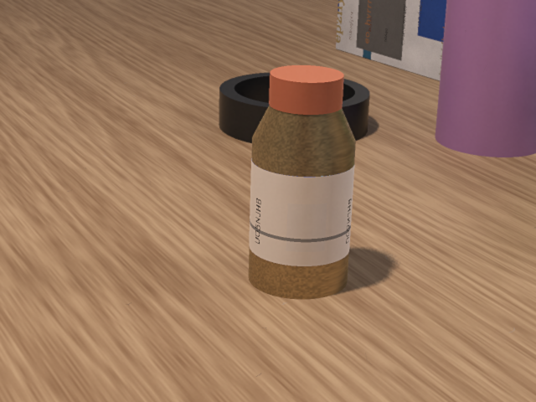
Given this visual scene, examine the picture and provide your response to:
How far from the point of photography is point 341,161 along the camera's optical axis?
441mm

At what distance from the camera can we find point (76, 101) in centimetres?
73.5

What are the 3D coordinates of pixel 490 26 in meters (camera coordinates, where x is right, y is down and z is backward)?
(0.127, -0.099, -0.624)

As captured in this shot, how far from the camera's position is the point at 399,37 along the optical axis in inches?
33.39

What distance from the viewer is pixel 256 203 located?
1.484 feet

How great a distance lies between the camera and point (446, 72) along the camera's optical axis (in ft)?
2.15

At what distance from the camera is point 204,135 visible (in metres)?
0.67

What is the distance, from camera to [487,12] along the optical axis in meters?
0.62

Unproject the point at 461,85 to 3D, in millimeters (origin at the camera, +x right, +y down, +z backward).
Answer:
(114, -68, -645)

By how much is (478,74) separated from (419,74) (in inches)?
8.06

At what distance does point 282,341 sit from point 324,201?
6.1 cm

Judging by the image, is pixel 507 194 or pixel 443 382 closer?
pixel 443 382

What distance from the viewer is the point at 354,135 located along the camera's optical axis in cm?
66.7

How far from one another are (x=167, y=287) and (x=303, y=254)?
0.06 m

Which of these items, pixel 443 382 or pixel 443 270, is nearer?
pixel 443 382

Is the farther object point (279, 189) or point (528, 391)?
point (279, 189)

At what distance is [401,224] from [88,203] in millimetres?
158
